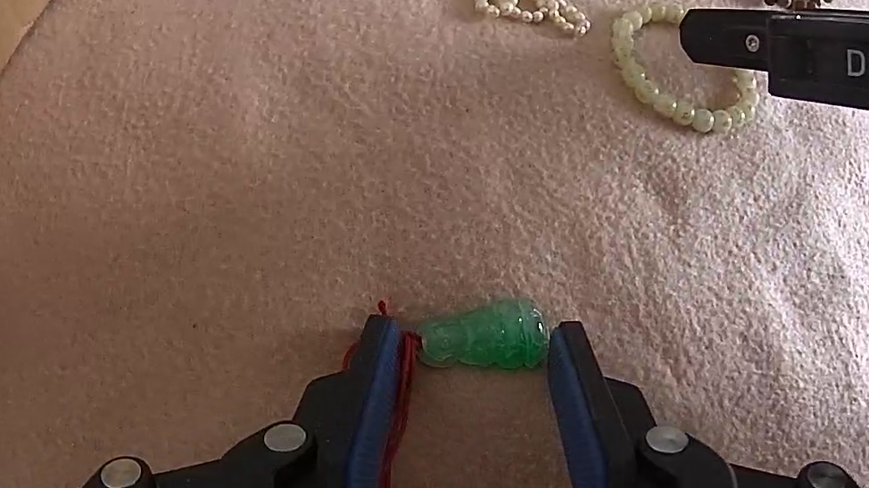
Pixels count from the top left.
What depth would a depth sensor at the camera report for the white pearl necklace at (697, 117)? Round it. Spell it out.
seven inches
